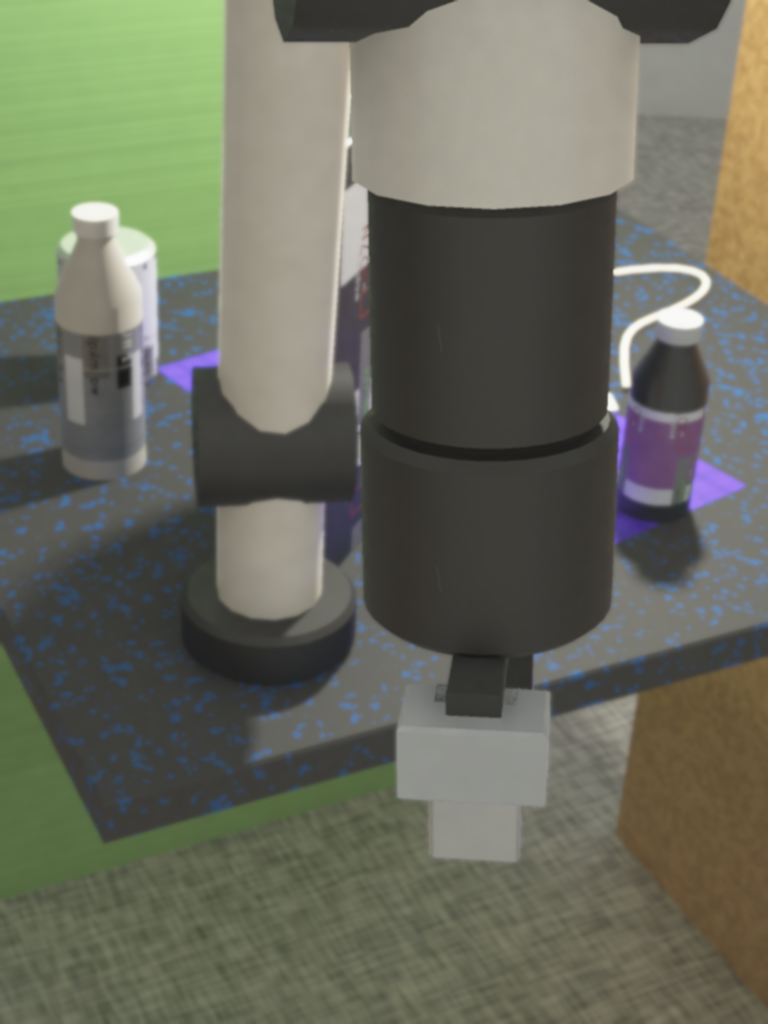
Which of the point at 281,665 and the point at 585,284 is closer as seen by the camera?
the point at 585,284

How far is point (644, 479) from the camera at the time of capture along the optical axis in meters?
1.204

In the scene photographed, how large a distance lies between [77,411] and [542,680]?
1.257ft

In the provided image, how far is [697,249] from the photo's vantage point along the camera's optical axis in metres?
3.915

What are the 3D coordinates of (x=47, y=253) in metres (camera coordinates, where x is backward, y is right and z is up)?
(-1.699, -0.328, 0.252)

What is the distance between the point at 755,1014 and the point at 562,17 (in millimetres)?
1817

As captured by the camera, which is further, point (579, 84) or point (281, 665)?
point (281, 665)

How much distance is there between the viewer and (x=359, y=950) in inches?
80.50

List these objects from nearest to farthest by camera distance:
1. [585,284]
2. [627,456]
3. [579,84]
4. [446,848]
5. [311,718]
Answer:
[579,84] → [585,284] → [446,848] → [311,718] → [627,456]

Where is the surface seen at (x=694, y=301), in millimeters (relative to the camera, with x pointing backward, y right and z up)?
(-1537, 273, 185)

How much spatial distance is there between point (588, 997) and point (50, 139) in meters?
1.119

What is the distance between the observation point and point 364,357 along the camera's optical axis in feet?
3.606

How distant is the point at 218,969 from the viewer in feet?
6.589

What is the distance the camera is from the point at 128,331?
1183mm

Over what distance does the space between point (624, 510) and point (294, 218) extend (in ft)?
1.431

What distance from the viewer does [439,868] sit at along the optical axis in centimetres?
216.9

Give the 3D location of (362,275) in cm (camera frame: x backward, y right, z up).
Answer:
(-106.0, -1.3, 14.4)

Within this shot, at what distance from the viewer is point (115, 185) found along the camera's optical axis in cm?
169.6

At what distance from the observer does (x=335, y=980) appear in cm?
200.3

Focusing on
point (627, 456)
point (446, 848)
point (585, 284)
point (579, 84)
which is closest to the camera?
point (579, 84)

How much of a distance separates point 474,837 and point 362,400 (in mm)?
717

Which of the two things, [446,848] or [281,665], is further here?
[281,665]

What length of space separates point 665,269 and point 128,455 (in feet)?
1.956
